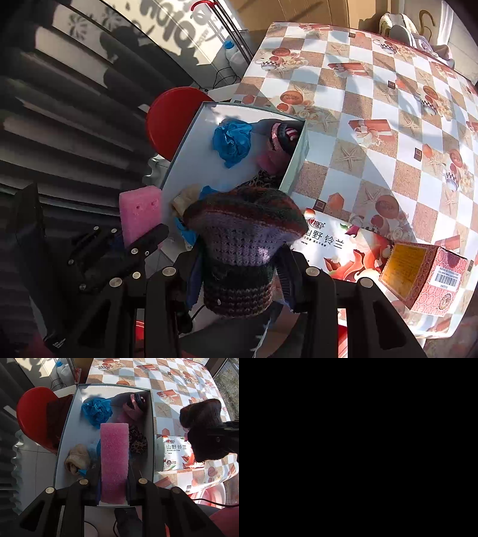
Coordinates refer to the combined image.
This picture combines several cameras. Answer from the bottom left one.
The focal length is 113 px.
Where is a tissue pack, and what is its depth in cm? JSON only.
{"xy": [174, 453], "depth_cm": 25.2}
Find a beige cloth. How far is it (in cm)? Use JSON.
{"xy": [77, 458], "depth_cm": 24.6}
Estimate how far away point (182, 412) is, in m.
0.10
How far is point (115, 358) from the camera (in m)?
0.47
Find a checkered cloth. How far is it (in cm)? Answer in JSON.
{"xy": [151, 368], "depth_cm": 45.1}
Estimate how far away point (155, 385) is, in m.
0.41
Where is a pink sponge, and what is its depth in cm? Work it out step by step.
Pixel: (115, 457)
Opposite edges: (101, 464), (128, 465)
Size in pixels = √((128 - 101)² + (465 - 464)²) = 27 px
True size ≈ 2.1 cm
Distance from the camera = focal length × true size / size in pixels = 113 × 2.1 / 27 = 8.8 cm
